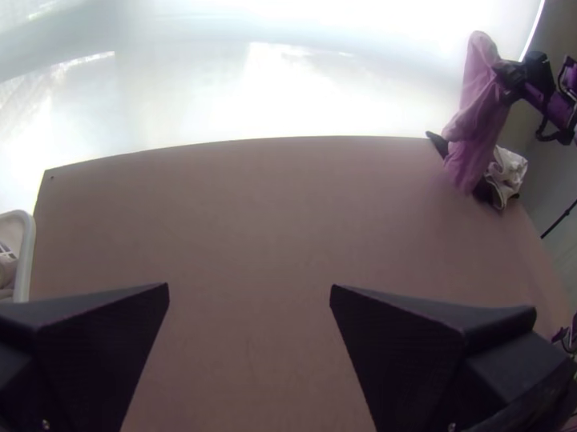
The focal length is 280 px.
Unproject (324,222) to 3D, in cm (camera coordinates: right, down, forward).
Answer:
(5.5, 1.0, 41.3)

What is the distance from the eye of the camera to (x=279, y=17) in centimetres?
43.7

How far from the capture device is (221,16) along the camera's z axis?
1.312ft

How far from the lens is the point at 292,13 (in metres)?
0.436

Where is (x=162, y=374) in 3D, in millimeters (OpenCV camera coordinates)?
(-127, 169, 235)

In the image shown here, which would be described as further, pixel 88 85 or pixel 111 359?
pixel 88 85

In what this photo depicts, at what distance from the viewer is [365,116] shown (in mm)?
725

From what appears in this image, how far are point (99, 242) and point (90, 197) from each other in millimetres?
90

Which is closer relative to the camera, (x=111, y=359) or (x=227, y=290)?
(x=111, y=359)

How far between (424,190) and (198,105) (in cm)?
50.9

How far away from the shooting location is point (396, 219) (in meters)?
0.456

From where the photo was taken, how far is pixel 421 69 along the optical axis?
2.106ft

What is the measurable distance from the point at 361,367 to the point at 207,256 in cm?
27.9

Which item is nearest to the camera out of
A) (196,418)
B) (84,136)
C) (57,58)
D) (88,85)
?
(196,418)

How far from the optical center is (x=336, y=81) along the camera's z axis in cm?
60.2

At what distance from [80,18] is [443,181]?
0.815m

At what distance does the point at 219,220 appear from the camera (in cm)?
37.1
